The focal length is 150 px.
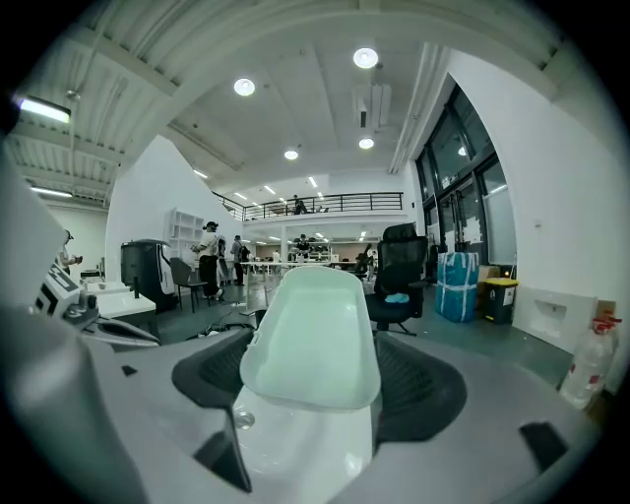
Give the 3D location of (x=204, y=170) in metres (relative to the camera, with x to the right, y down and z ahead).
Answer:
(-5.277, -4.111, 5.554)

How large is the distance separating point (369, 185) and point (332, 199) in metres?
1.677

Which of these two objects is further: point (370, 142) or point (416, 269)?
point (370, 142)

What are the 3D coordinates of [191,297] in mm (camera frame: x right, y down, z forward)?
(-1747, 581, 1715)

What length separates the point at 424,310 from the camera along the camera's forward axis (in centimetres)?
192.0

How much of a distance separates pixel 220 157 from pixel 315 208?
471.9 centimetres

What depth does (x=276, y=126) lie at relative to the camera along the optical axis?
4.092m

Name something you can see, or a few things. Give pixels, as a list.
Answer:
- pale tray (310, 326)

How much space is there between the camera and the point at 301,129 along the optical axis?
431.6cm

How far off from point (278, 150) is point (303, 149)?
3.409 feet

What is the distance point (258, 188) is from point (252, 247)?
110.42 inches

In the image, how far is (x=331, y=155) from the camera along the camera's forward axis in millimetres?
5395

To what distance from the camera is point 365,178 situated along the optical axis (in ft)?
18.578

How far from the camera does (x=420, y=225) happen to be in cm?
423.1

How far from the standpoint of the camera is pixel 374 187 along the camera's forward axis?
219.58 inches

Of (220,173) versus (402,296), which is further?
(220,173)

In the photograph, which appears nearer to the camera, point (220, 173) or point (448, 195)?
point (448, 195)

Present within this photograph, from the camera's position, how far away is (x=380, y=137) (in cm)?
415.6
